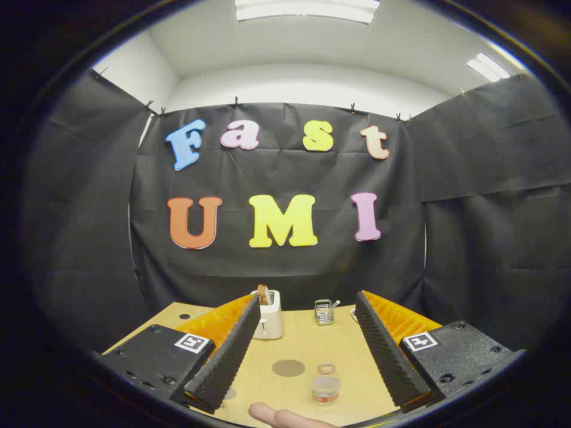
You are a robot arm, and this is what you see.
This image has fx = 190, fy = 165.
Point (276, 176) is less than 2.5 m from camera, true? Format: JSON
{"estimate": true}
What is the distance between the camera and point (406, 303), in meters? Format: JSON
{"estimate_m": 0.957}
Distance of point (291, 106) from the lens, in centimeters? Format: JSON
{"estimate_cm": 109.9}
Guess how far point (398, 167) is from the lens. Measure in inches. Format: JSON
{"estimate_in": 42.5}
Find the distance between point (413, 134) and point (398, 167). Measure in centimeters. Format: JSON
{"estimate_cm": 36.0}
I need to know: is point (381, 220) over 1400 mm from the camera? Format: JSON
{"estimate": false}
